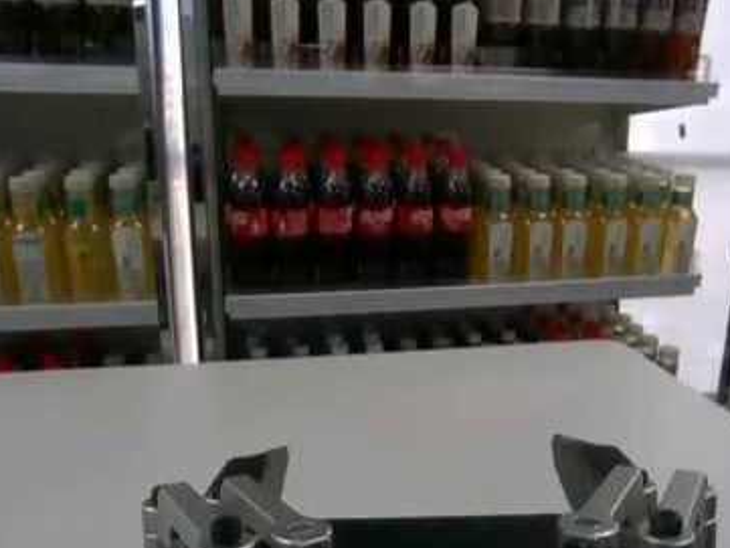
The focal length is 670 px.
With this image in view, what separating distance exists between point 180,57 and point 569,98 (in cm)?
62.3

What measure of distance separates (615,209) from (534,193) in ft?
0.53

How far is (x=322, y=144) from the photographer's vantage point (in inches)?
48.13

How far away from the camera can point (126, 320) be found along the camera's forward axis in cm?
108.0

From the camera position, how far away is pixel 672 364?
1.26 metres

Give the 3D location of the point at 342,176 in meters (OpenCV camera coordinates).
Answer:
(-0.034, -0.159, 1.123)

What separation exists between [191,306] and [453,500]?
64.9 centimetres

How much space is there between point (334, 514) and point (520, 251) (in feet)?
2.78

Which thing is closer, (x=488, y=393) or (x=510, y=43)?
(x=488, y=393)

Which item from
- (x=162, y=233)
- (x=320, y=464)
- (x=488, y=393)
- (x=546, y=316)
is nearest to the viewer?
(x=320, y=464)

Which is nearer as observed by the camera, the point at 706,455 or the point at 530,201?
the point at 706,455

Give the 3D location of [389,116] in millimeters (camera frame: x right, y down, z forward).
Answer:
(54, -328, 1423)

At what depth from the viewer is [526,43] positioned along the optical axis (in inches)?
45.45

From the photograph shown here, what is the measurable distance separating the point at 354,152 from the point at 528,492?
0.88 metres

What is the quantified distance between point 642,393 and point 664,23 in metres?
0.84

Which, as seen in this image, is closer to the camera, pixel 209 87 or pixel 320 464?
pixel 320 464

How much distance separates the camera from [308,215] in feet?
3.70

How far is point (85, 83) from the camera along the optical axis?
1.02m

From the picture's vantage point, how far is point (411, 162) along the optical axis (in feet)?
3.75

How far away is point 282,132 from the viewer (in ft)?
4.57

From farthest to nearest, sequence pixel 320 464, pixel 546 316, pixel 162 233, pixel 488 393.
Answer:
1. pixel 546 316
2. pixel 162 233
3. pixel 488 393
4. pixel 320 464

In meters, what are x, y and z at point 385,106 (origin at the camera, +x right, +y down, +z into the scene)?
(0.045, -0.346, 1.411)

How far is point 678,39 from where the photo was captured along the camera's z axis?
3.875 ft
